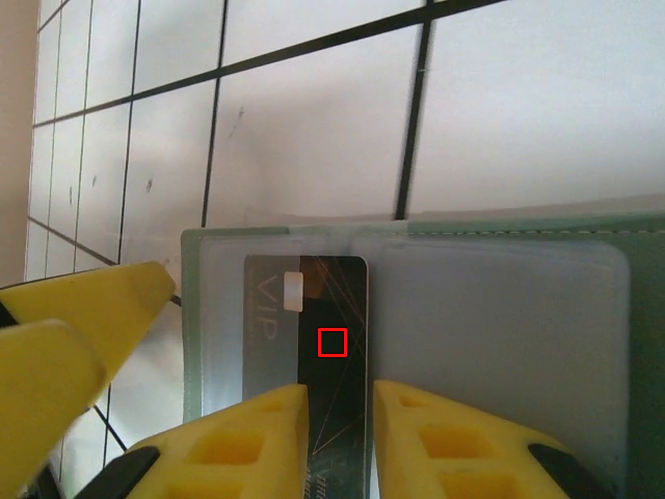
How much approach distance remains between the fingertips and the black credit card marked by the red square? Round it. Close to 2 centimetres.
